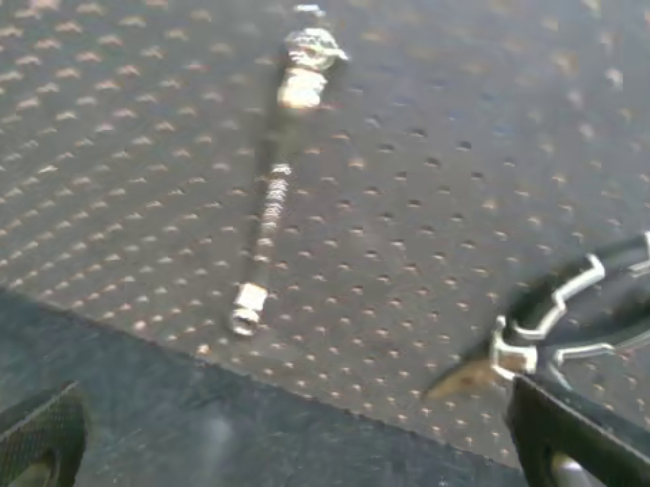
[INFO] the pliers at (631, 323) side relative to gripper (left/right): Right
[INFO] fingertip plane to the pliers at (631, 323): 5.3 inches
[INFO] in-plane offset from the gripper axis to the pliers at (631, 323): Right by 7.0 inches, then down by 2.8 inches
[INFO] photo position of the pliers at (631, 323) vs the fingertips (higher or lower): Higher
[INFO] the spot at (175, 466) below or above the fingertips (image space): Below
